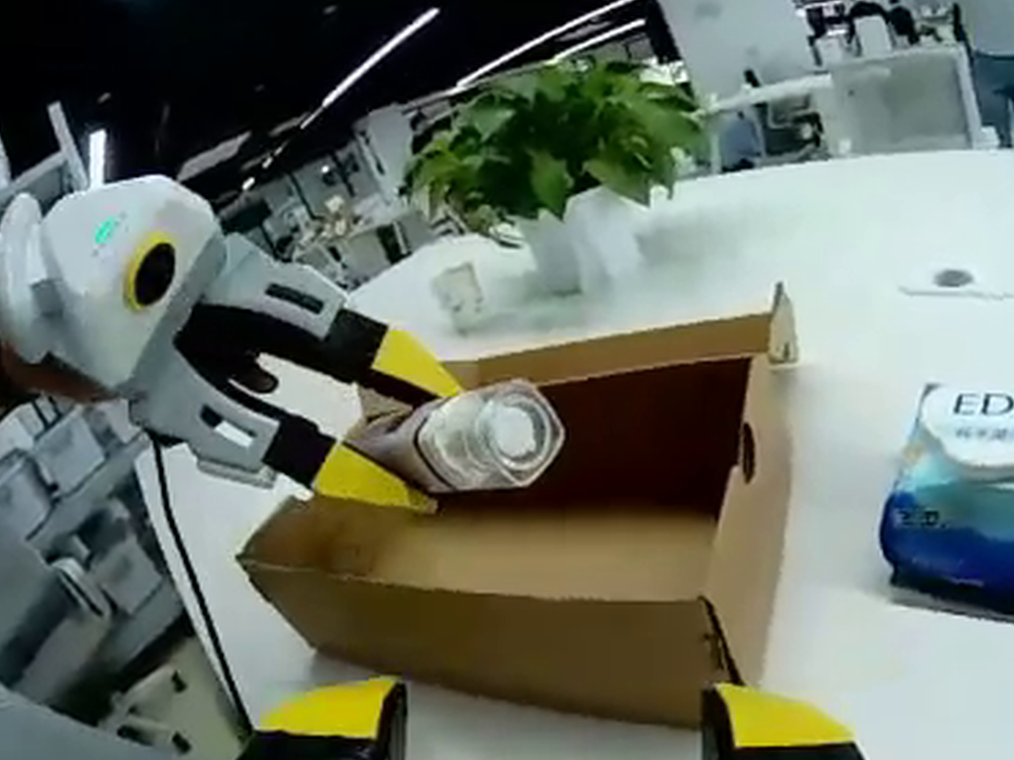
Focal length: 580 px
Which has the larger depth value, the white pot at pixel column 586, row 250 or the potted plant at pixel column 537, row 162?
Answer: The white pot
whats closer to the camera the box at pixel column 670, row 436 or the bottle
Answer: The bottle
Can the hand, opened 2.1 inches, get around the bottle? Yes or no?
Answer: Yes
